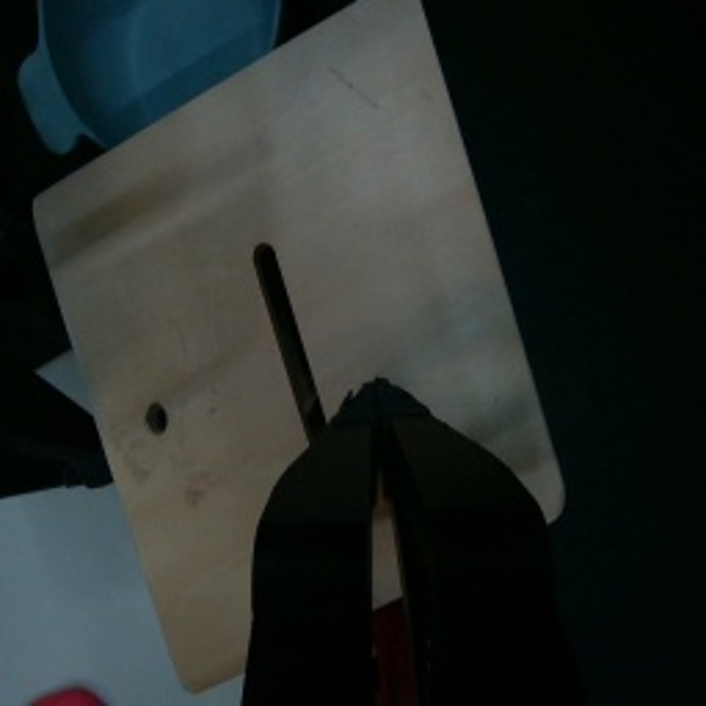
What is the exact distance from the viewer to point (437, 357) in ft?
0.421

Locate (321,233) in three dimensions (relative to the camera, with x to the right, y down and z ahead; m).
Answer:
(-0.009, -0.027, 0.129)

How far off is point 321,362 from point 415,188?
4.7 centimetres

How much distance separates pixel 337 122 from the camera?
5.01 inches

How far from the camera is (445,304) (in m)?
0.128

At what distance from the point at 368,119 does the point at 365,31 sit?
0.063 feet

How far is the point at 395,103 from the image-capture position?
0.414 feet

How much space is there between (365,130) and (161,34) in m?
0.174

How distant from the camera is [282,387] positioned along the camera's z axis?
5.15 inches

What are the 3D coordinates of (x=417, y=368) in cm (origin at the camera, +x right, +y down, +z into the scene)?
(2.0, 0.3, 12.9)

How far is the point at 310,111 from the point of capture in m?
0.128

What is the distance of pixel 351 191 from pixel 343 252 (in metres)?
0.014

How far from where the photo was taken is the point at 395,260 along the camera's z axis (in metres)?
0.128

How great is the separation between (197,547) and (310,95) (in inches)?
4.30

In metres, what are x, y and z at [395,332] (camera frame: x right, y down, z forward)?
(0.013, -0.005, 0.129)

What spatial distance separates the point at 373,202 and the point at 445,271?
0.086 ft

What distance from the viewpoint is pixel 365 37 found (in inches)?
4.95

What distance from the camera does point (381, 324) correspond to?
0.422 feet
